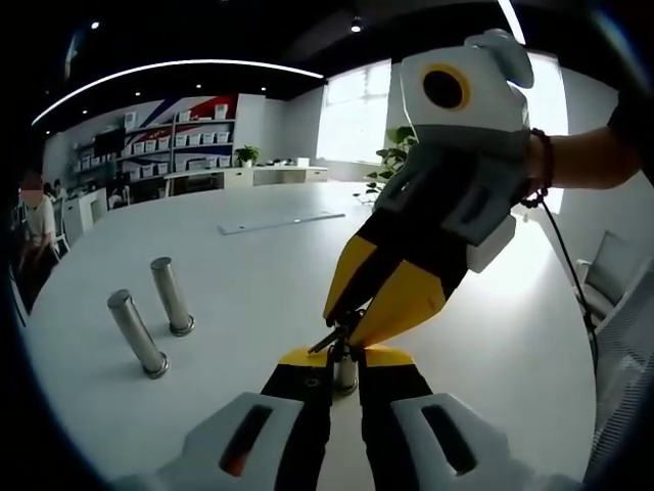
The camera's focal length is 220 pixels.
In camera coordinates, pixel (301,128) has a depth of 4.33m.
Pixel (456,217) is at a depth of 0.09m.
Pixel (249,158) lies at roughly 2.83m from the camera.
